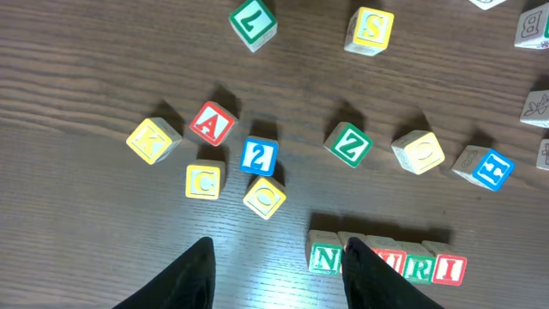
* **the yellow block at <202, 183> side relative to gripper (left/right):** left
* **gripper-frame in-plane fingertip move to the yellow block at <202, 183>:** 0.065 m left, 0.060 m down
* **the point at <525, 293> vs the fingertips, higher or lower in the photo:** lower
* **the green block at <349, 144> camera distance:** 0.247 m
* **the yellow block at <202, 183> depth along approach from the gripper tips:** 0.141 m
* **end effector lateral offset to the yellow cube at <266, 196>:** 0.009 m left
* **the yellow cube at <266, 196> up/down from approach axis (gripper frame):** 0.073 m down
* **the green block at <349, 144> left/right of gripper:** right
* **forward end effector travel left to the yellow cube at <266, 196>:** 0.139 m
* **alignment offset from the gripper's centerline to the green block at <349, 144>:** 0.065 m right, 0.028 m down
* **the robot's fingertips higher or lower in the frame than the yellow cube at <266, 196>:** lower
